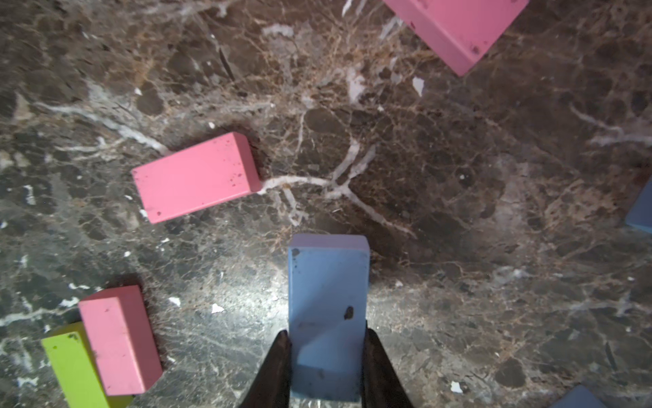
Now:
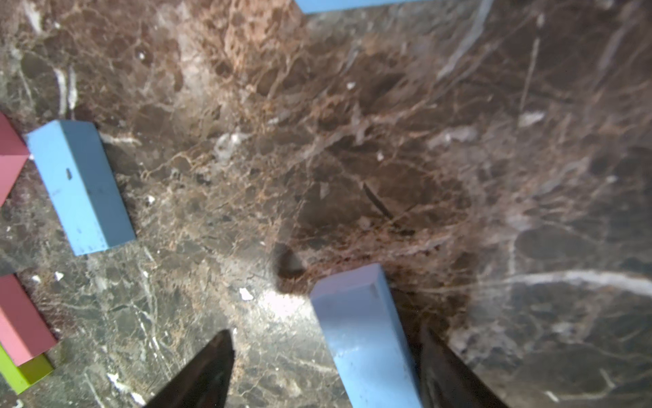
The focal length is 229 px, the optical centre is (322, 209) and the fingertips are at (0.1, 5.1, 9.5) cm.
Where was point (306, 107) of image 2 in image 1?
[590, 277]
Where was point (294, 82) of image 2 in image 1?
[589, 258]
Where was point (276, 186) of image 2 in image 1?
[534, 319]
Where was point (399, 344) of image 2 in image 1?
out of view
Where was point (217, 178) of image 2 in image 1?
[481, 293]
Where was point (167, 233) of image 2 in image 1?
[399, 316]
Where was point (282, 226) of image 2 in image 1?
[522, 347]
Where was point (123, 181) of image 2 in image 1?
[374, 258]
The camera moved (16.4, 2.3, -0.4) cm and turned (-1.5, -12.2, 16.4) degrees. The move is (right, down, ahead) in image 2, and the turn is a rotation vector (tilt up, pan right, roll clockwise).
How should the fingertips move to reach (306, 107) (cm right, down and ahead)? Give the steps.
Match in image 1: (590, 277)
Lens distortion: small
Corrected for the turn = (590, 277) rotated by (1.5, 12.2, -16.4) degrees = (758, 179)
Shift in x = 758 − 306 = 452 px
Pixels from centre = 758 − 322 = 436 px
Depth = (focal length × move right − pixels from centre × move ahead) ÷ shift = (229 × 16.4 − 436 × (-0.4)) ÷ 452 = (3755.6 − (-174.4)) ÷ 452 = 3930 ÷ 452 = 8.7 cm
Right of the camera ≈ -0.6 cm
Down from the camera ≈ -3.6 cm
Offset = (right, down, depth) − fingertips = (-0.6, -3.6, 8.7) − (0.1, 5.1, 9.5) = (-0.7, -8.7, -0.8) cm
Between the fingers? no
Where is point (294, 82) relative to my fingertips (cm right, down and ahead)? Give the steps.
Match in image 1: (589, 258)
Lens distortion: small
Corrected for the turn = (589, 258) rotated by (1.5, 12.2, -16.4) degrees = (749, 154)
Shift in x = 749 − 294 = 455 px
Pixels from centre = 749 − 322 = 427 px
Depth = (focal length × move right − pixels from centre × move ahead) ÷ shift = (229 × 16.4 − 427 × (-0.4)) ÷ 455 = (3755.6 − (-170.8)) ÷ 455 = 3926.4 ÷ 455 = 8.6 cm
Right of the camera ≈ -1.1 cm
Down from the camera ≈ -4.5 cm
Offset = (right, down, depth) − fingertips = (-1.1, -4.5, 8.6) − (0.1, 5.1, 9.5) = (-1.2, -9.6, -0.9) cm
Between the fingers? no
